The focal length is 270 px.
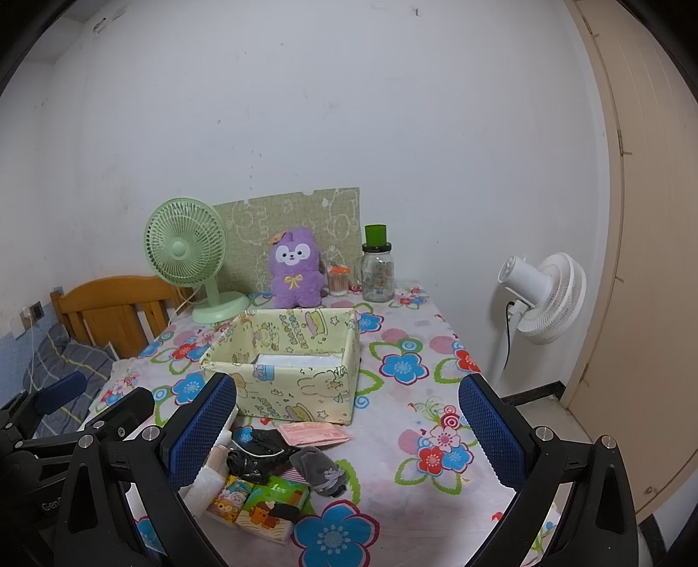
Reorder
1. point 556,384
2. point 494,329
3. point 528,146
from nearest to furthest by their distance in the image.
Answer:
point 528,146, point 494,329, point 556,384

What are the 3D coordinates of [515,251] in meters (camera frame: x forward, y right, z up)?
(0.773, 0.572, 0.160)

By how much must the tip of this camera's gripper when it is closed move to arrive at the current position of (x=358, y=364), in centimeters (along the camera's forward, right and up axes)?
(28.2, 1.7, -6.5)

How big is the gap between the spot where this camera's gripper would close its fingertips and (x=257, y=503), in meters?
0.198

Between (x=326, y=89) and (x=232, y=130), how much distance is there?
0.941 ft

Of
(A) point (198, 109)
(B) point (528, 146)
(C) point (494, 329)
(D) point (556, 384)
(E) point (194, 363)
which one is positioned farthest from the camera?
(D) point (556, 384)

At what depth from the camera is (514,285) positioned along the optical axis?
643 millimetres

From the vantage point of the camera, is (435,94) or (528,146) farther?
(528,146)

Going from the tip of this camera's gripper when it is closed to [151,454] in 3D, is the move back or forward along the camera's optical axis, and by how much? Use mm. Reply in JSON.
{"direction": "back", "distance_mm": 77}

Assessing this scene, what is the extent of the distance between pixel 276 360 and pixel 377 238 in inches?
14.00

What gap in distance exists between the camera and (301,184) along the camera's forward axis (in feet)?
2.246

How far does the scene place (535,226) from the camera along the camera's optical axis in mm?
737

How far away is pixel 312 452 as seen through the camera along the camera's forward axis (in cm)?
22.8

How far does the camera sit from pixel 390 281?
2.150 feet

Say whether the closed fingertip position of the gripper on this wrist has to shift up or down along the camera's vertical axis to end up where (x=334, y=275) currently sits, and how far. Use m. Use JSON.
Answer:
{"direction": "up", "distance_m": 0.096}

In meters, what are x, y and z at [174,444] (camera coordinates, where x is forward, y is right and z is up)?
(0.060, -0.052, -0.044)

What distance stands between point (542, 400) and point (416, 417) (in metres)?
1.268

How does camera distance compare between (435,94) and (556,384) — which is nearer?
(435,94)

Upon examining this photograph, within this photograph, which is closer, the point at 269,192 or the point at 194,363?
the point at 194,363

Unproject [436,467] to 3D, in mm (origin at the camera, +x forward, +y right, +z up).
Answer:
(249, 102, -191)

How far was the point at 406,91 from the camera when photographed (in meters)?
0.579

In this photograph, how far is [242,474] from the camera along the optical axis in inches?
8.57

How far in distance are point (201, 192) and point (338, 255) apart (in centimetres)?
46.0

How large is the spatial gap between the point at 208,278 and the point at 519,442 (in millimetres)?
657

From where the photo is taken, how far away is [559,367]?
39.82 inches

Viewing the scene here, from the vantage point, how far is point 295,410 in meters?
0.315

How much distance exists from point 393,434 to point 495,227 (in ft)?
2.368
